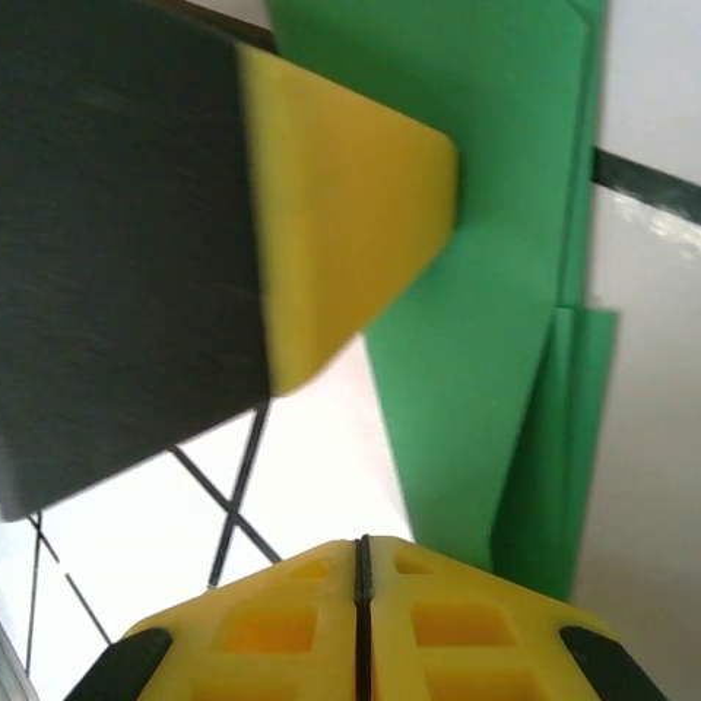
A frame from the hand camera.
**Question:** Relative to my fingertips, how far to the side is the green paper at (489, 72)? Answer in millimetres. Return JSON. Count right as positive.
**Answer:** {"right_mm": 17}

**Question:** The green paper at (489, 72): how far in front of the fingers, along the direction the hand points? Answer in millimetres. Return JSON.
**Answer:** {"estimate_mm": 22}

